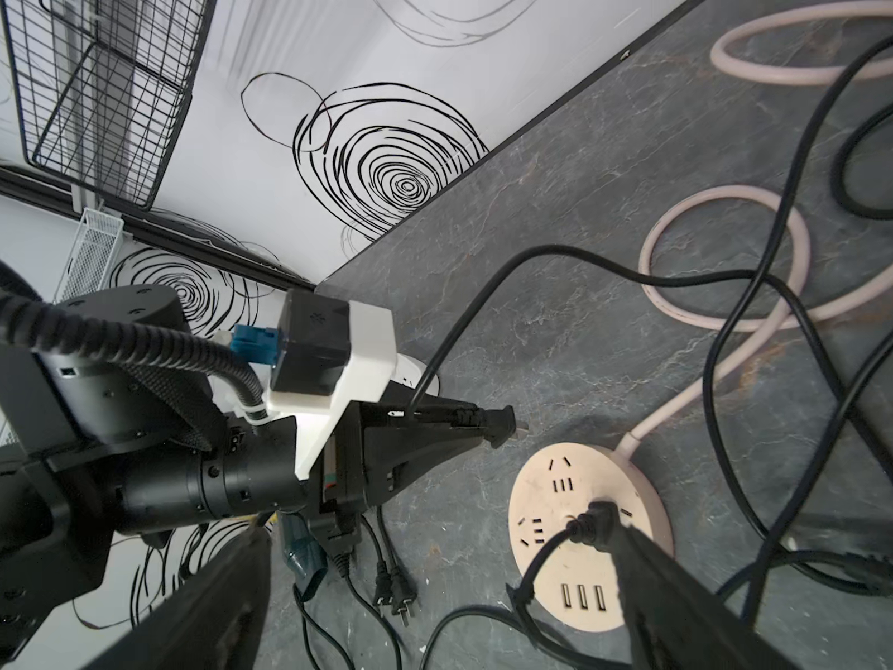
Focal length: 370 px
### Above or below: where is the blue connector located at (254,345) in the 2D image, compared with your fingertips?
The blue connector located at (254,345) appears above the fingertips in the 2D image.

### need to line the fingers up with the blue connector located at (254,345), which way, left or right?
Left, I think.

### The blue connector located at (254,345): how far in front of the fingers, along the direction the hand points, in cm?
Roughly 6.6 cm ahead of the tips.

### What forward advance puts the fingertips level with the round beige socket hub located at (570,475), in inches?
Approx. 5.4 in.

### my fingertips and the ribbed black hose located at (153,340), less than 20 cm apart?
Yes.

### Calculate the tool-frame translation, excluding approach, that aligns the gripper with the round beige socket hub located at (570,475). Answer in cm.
Move the gripper 9.1 cm to the right and 11.7 cm down.

